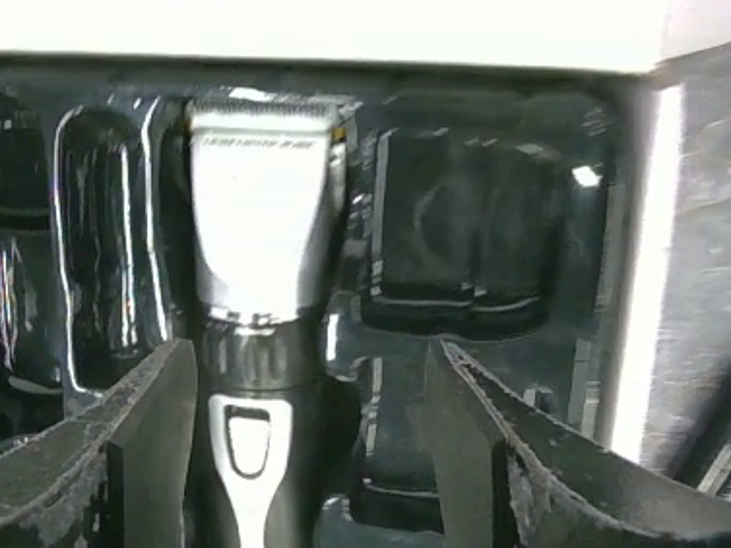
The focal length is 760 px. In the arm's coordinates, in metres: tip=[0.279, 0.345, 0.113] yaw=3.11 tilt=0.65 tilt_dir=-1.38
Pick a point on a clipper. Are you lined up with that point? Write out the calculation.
Clipper: at (266, 159)
Spot straight below the gripper: (346, 286)
Offset right in the image ≈ -0.021 m
Offset up in the image ≈ 0.032 m
Image right, in the arm's axes = (cos(yaw), sin(yaw)) = (cos(3.11), sin(3.11)) = (-1.000, 0.032)
Image up, in the arm's axes = (-sin(yaw), cos(yaw)) = (-0.032, -1.000)
Move = offset right · image right + offset up · image up = -0.021 · (-1.000, 0.032) + 0.032 · (-0.032, -1.000) = (0.020, -0.033) m
Goal = tip + move = (0.279, 0.345) + (0.020, -0.033) = (0.299, 0.312) m
Distance to move = √(0.020² + (-0.033)²) = 0.039 m
Lined up (within 0.02 m)? 0.039 ≥ 0.02, so no
